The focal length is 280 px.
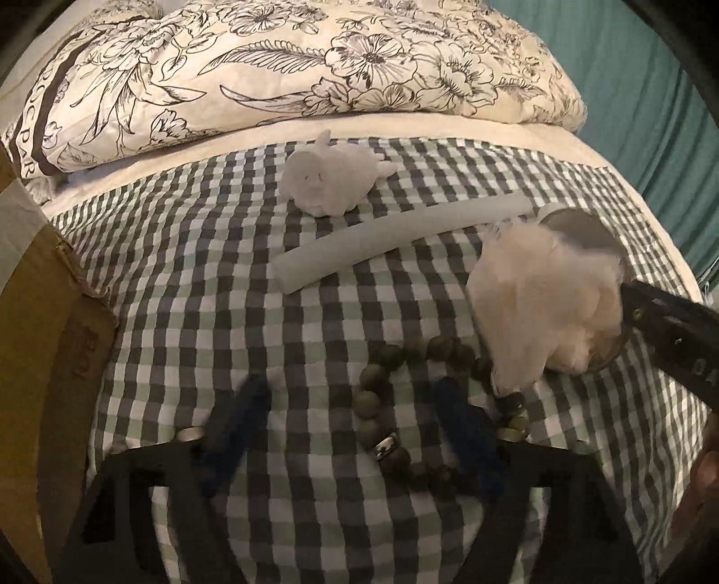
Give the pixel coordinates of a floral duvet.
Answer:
[292,67]

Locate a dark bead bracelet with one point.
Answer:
(396,404)

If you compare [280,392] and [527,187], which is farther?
[527,187]

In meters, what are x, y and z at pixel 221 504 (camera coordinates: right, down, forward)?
(-0.052, 0.080, 0.083)

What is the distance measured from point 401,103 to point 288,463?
14.19 inches

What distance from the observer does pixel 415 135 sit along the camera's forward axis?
0.234 m

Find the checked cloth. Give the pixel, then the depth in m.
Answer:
[202, 279], 0.141 m

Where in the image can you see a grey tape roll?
(584, 224)

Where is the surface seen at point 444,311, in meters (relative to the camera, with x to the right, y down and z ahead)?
(0.048, 0.002, 0.133)

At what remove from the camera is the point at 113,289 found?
0.465 feet

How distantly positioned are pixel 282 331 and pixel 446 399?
0.253 ft

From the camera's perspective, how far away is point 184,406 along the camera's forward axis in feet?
0.346

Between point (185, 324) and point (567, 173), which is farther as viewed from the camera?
point (567, 173)

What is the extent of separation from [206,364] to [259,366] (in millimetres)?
28

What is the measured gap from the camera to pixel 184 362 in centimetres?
11.7

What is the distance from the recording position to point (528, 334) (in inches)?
3.86

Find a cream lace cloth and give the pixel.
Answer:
[534,292]

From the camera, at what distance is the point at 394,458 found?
9.5 cm

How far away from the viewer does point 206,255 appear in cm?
15.0

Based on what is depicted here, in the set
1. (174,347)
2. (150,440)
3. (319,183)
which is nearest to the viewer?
(150,440)

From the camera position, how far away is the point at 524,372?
9.6 centimetres

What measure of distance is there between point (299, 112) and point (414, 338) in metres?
0.277

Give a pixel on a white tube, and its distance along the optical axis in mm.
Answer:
(396, 237), 155 mm
